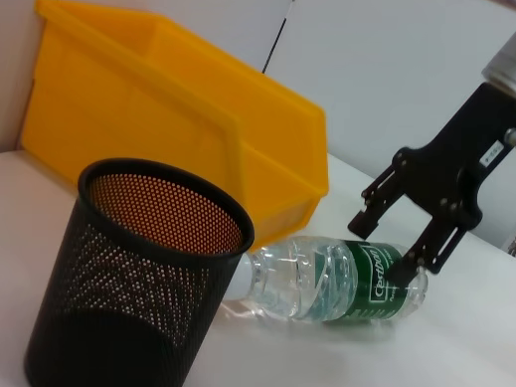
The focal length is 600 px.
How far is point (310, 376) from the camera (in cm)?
38.9
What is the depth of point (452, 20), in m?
0.765
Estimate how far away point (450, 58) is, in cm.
78.0
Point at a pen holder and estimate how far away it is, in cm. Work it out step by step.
Position in the image: (129, 308)
Opposite edges: (52, 272), (212, 321)
Apparent span = √((212 − 52)² + (321 − 272)²) = 167 px
Real span ≈ 7.6 cm
Distance = focal length × real span ÷ apparent span = 600 × 7.6 ÷ 167 = 27.3 cm
